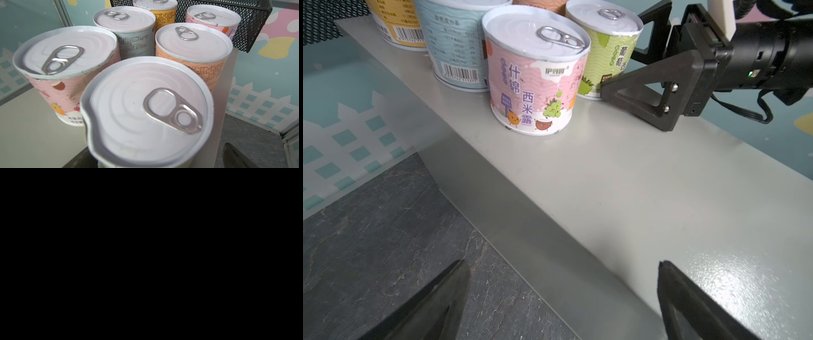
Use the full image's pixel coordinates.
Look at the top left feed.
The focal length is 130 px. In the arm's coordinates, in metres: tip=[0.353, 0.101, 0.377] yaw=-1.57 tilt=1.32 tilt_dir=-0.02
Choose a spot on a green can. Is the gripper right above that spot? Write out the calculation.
Green can: at (148, 109)
Where the gripper would land: (158, 152)
Offset right in the picture ≈ -0.008 m
Offset up in the picture ≈ 0.005 m
Picture right, in the arm's axes = (cos(yaw), sin(yaw)) = (cos(-1.57), sin(-1.57)) = (0.001, -1.000)
Picture up, in the arm's axes = (-sin(yaw), cos(yaw)) = (1.000, 0.001)
Move = offset right · picture right + offset up · picture up = -0.008 · (0.001, -1.000) + 0.005 · (1.000, 0.001) = (0.005, 0.008) m
Goal = tip + move = (0.353, 0.101) + (0.005, 0.008) = (0.358, 0.109) m
Length of the move = √(0.005² + 0.008²) = 0.009 m
Lined up (within 0.02 m)? 0.009 < 0.02, so yes
